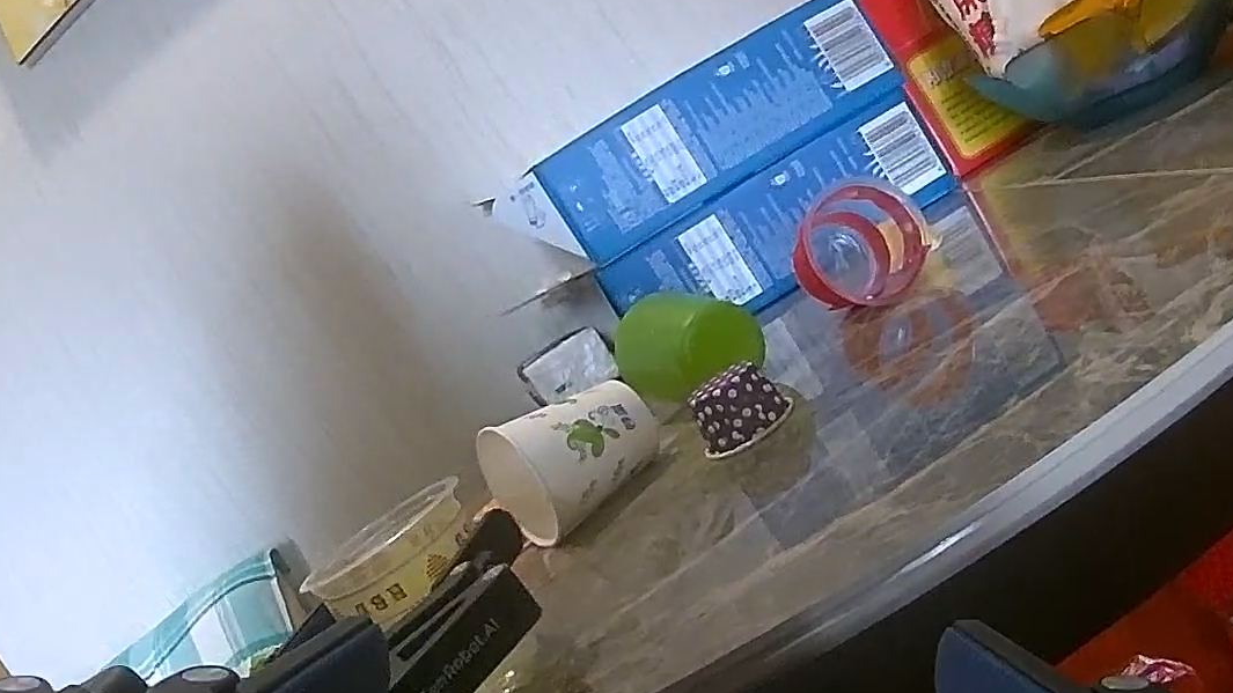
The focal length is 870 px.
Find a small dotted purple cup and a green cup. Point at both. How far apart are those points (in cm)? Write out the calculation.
Small dotted purple cup: at (739, 410), depth ≈ 41.0 cm
Green cup: at (692, 340), depth ≈ 49.0 cm
Offset across the image ≈ 4.5 cm
Depth offset = 49.0 - 41.0 = 8.0 cm
Distance = sqrt(offset across the image^2 + depth offset^2) = sqrt(4.5^2 + 8.0^2) = 9.2 cm
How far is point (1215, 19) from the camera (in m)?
0.461
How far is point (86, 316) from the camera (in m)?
0.987
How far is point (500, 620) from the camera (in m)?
0.246
